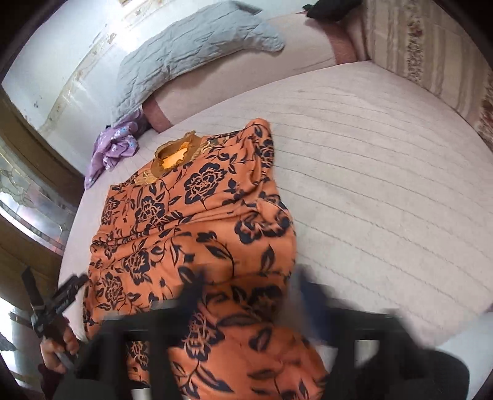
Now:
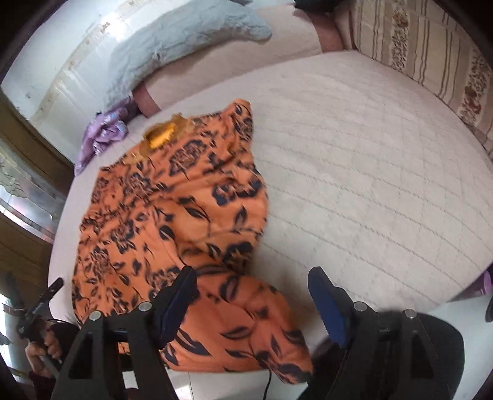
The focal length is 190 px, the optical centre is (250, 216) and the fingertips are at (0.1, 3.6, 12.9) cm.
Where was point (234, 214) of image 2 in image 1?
[260, 255]
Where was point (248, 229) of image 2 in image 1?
[276, 272]
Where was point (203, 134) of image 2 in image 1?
[220, 158]
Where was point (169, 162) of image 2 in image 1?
[184, 187]
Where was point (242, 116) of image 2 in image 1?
[263, 139]
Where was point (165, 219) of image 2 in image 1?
[184, 260]
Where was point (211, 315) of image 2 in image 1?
[236, 358]
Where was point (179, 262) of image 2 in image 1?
[202, 306]
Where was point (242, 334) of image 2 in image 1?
[268, 375]
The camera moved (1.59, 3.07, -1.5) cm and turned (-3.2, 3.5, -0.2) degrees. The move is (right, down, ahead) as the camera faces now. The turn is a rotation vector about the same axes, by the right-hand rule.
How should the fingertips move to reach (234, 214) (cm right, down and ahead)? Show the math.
In image 1: (260, 255)
Lens distortion: small
Corrected for the turn = (260, 255) rotated by (3.2, -3.5, 0.2) degrees = (248, 244)
Parallax in y = 244 − 214 = 30 px
Pixels from centre = 244 − 216 = 28 px
Depth = (focal length × move down − pixels from centre × move ahead) ÷ parallax = (190 × 3.07 − 28 × (-1.5)) ÷ 30 = (583.3 − (-42)) ÷ 30 = 625.3 ÷ 30 = 20.8 cm
Right of the camera = (x − centre x) × depth ÷ focal length = (234 − 250) × 20.8 ÷ 190 = -1.8 cm
Down from the camera = (y − centre y) × depth ÷ focal length = (214 − 216) × 20.8 ÷ 190 = -0.2 cm
From the fingertips = (right, down, depth) − fingertips = (-1.8, -0.2, 20.8) − (0.1, 3.6, 12.9) = (-1.9, -3.8, 7.9) cm
Between the fingers? no
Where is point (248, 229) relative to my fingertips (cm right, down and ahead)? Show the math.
In image 1: (276, 272)
Lens distortion: too large to triangulate
Depth ≈ 19.8 cm
Right of the camera = (x − centre x) × depth ÷ focal length = (248 − 250) × 19.8 ÷ 190 = -0.2 cm
Down from the camera = (y − centre y) × depth ÷ focal length = (229 − 216) × 19.8 ÷ 190 = 1.4 cm
From the fingertips = (right, down, depth) − fingertips = (-0.2, 1.4, 19.8) − (0.1, 3.6, 12.9) = (-0.3, -2.2, 6.9) cm
Between the fingers? no
